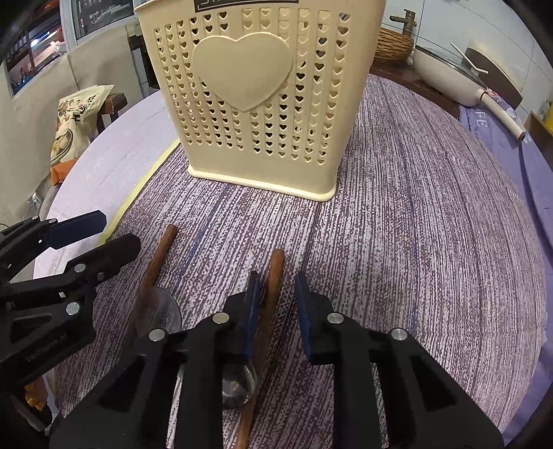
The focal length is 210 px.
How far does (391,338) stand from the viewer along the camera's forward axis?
6.1 centimetres

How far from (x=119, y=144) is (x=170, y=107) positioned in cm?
17.7

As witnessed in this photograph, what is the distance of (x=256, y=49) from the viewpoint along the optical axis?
0.08 m

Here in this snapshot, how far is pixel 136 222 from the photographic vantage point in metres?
0.15

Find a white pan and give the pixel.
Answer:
(446,73)

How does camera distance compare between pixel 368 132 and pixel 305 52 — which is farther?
pixel 368 132

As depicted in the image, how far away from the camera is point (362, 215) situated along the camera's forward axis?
0.16 m

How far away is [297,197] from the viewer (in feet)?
0.55

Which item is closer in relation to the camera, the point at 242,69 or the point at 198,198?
the point at 242,69

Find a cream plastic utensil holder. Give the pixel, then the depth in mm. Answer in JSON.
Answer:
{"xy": [259, 97], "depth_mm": 104}

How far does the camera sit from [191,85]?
0.10m

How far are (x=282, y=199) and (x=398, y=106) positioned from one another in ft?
1.02

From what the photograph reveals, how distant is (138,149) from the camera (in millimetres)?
211

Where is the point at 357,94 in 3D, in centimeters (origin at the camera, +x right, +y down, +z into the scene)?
(4.2, -6.7, 9.0)

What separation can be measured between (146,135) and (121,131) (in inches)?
2.98

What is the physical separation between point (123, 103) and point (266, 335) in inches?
21.81

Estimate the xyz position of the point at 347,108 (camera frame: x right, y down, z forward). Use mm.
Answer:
(39, -61, 98)

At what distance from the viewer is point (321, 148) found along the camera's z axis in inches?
5.00

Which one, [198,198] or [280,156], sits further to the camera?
[198,198]

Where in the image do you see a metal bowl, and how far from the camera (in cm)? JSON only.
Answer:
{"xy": [238, 383], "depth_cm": 8.5}
